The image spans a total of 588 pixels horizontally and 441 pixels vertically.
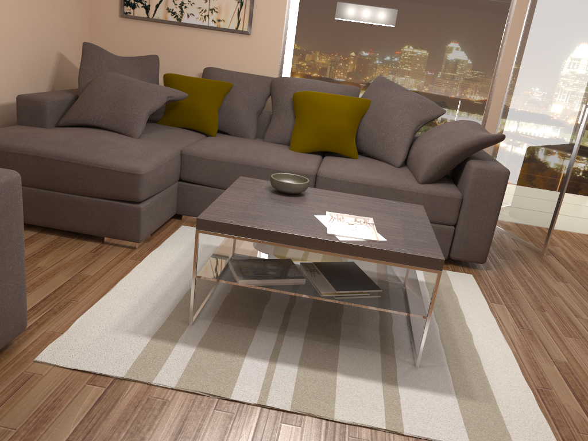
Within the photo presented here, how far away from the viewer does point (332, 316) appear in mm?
2732

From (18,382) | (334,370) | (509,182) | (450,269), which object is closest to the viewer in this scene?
(18,382)

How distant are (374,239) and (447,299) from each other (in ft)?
3.52

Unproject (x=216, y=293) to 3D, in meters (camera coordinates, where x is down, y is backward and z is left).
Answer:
(0.40, -2.80, 0.43)

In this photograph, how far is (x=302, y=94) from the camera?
13.5 ft

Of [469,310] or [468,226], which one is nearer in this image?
[469,310]

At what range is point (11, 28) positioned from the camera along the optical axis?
387 centimetres

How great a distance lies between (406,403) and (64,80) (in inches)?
164

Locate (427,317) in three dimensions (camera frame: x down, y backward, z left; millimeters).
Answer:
(435, -2291, -601)

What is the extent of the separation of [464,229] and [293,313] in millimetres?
1536

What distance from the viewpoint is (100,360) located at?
2117mm

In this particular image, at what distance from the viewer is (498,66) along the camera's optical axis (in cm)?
459

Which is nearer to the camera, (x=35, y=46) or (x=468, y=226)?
(x=468, y=226)

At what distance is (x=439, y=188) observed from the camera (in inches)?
140

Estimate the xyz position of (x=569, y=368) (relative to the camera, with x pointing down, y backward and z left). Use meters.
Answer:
(0.74, -2.56, -1.39)

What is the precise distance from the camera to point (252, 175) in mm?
3636

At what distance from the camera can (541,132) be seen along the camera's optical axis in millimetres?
4228

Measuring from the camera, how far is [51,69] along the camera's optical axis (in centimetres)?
445

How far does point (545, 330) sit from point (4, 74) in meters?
4.15

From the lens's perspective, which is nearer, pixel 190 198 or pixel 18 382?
pixel 18 382

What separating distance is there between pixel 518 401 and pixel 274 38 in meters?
3.72

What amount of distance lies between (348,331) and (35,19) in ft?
11.7

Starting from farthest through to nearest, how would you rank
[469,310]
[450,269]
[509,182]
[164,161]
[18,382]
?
[509,182] > [450,269] > [164,161] > [469,310] > [18,382]
